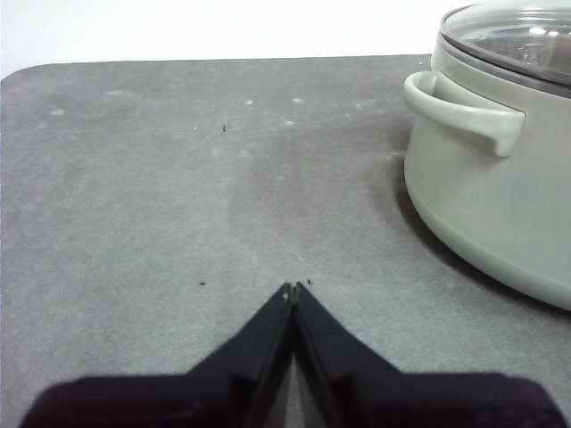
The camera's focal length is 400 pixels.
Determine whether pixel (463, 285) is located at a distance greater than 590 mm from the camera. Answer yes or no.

no

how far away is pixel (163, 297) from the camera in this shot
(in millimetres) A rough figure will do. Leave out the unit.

262

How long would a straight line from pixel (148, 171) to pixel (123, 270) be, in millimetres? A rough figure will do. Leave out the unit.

136

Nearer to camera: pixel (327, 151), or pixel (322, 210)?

pixel (322, 210)

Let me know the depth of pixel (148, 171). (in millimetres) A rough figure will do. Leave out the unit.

390

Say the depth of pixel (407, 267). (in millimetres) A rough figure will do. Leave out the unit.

284

